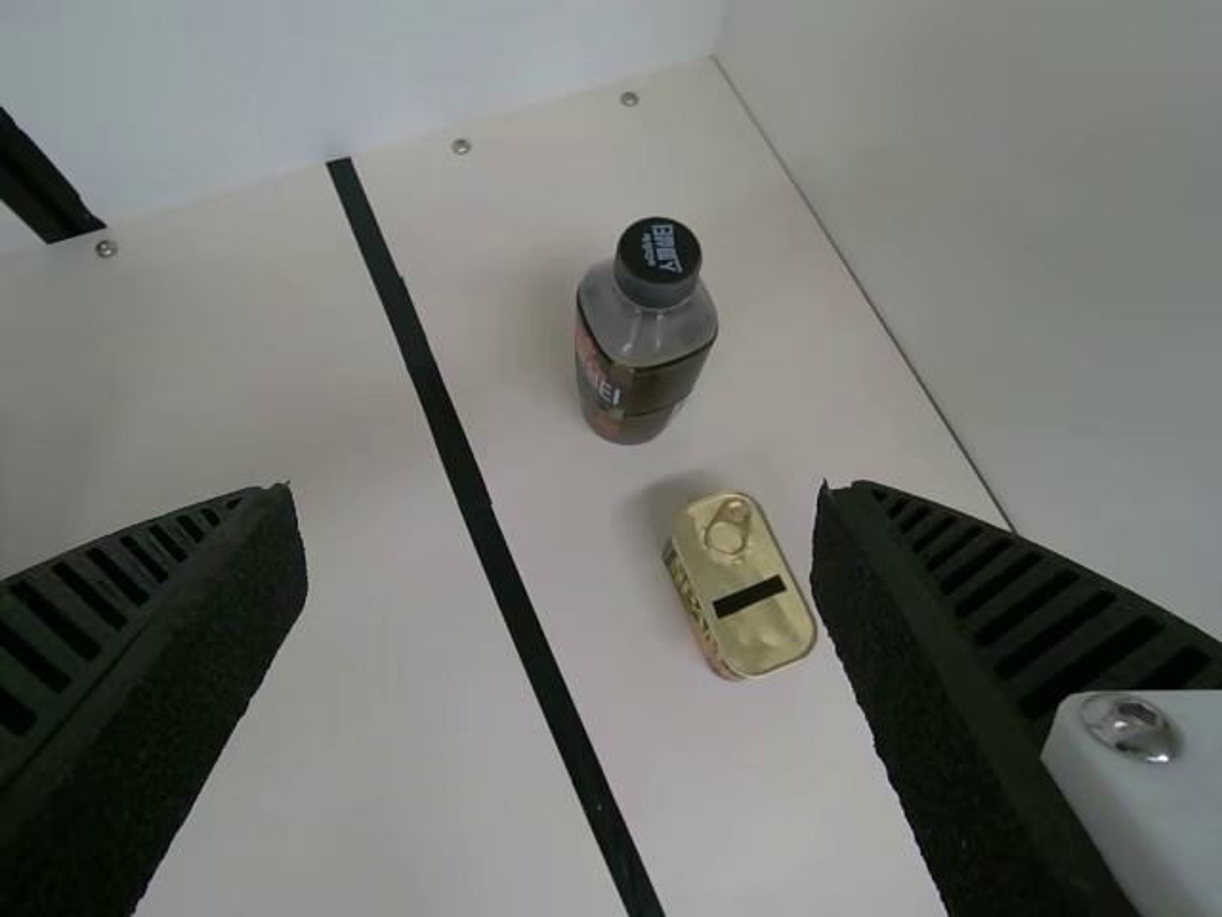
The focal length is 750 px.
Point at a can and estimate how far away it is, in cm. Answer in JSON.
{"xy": [749, 612], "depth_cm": 40.6}
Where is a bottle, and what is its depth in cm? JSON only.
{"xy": [646, 314], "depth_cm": 35.8}
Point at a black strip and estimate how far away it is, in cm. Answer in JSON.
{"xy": [455, 453], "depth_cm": 47.4}
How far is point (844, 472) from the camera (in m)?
0.489
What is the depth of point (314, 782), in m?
0.401
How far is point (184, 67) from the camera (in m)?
0.446
